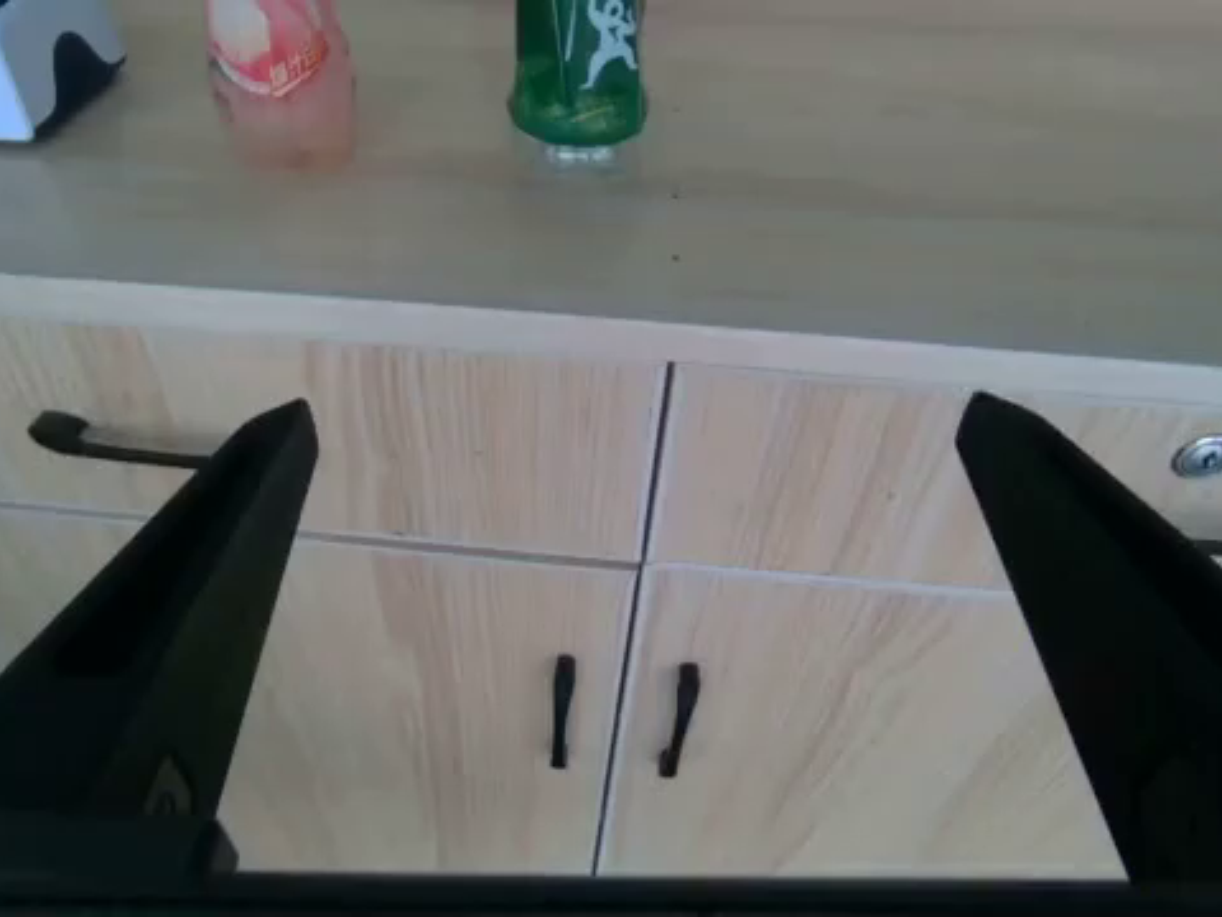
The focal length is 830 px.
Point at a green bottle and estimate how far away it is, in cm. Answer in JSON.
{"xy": [576, 105], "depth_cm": 38.2}
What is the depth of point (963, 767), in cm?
63.8
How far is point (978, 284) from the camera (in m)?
0.369
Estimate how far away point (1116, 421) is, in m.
0.360
